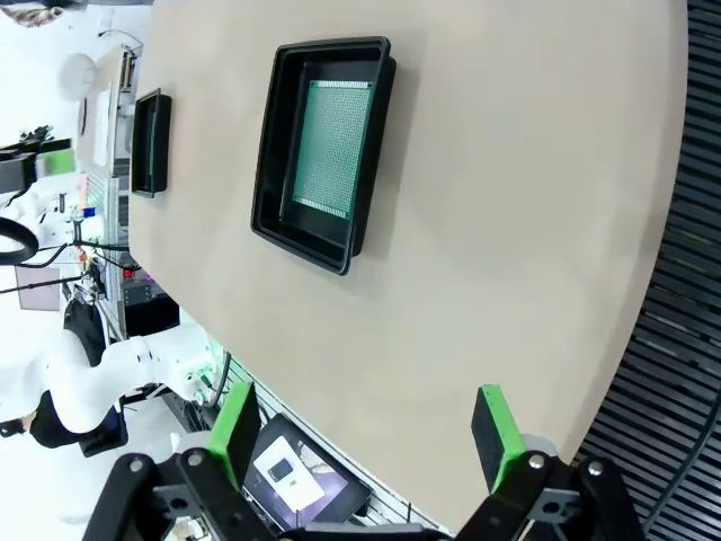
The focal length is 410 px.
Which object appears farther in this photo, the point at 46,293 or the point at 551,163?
the point at 46,293

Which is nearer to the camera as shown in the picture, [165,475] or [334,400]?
[165,475]

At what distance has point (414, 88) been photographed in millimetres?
282

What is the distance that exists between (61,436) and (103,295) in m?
1.237

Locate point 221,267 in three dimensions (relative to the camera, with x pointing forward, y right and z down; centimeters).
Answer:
(52.2, -18.6, -1.9)

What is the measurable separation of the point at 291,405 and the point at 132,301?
5.525 ft

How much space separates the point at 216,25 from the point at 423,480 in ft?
2.022

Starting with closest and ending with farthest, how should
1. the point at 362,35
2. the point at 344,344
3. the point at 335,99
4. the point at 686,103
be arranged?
the point at 686,103
the point at 362,35
the point at 335,99
the point at 344,344

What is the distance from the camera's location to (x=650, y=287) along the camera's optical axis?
0.590 ft

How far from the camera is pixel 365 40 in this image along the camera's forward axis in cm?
26.8

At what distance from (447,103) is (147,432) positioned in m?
3.483

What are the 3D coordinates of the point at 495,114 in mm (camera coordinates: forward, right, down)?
(244, 91, -112)

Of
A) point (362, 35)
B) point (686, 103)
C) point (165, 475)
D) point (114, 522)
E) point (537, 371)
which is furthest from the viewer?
point (362, 35)

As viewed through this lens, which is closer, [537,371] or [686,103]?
[686,103]

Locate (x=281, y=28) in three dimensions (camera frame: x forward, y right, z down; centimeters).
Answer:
(37.3, -8.6, -27.5)

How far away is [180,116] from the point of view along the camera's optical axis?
565 millimetres

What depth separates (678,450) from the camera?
0.168m

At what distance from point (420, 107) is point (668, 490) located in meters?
0.317

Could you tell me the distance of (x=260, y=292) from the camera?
0.463 meters

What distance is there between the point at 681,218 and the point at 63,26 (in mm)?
3622

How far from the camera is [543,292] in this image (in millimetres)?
243

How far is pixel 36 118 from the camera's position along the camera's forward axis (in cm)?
214.2

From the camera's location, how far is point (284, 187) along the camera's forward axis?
395mm
